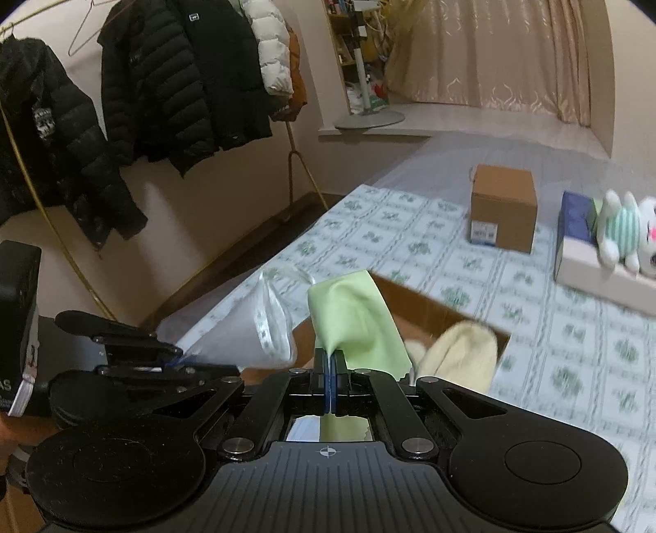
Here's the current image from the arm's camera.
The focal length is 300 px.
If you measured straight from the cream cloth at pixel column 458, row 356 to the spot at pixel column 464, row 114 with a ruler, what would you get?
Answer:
about 1685 mm
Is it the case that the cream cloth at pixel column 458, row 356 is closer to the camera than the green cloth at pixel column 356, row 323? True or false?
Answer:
false
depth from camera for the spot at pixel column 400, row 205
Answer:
about 669 mm
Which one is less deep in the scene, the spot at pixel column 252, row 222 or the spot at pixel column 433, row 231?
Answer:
the spot at pixel column 433, row 231
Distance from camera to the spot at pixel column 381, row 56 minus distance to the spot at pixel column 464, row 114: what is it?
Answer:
about 257 mm
